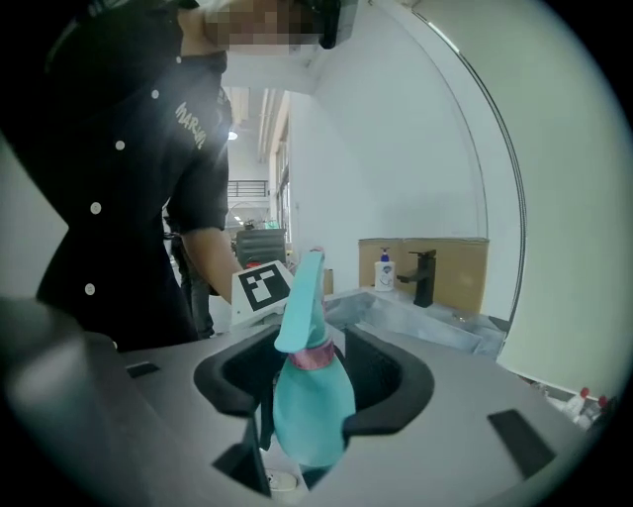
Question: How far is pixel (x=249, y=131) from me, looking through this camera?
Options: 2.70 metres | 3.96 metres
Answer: 3.96 metres

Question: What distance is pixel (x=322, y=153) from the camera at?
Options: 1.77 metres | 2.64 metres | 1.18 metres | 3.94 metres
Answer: 1.18 metres

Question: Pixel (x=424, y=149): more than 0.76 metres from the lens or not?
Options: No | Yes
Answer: No

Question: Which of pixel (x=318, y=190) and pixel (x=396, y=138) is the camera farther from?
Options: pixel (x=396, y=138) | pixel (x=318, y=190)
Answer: pixel (x=318, y=190)

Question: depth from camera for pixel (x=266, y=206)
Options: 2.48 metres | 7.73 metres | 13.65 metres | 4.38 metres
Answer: 4.38 metres

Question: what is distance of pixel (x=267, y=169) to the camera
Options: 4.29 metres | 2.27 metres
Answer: 4.29 metres

